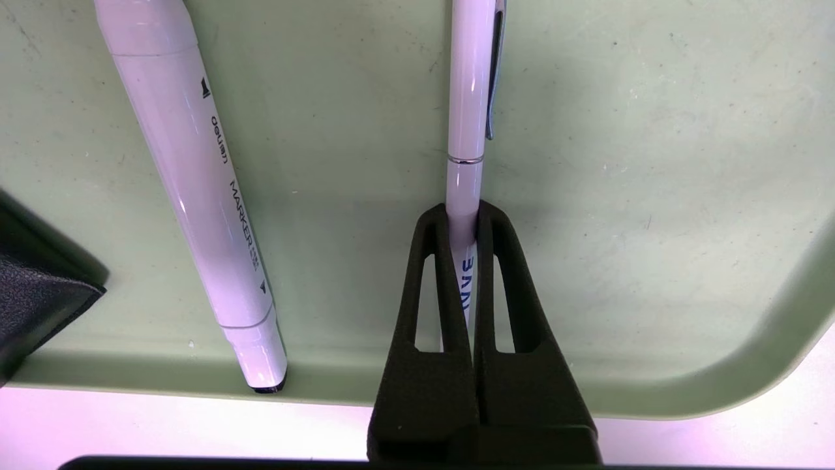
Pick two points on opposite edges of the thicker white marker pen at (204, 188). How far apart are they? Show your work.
Real size ≈ 1.7 cm
Edges: (171, 201), (235, 176)
Size in pixels = √((235 - 171)² + (201 - 176)²) = 69 px
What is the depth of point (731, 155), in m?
0.110
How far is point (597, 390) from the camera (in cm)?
16.4
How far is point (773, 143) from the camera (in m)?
0.108
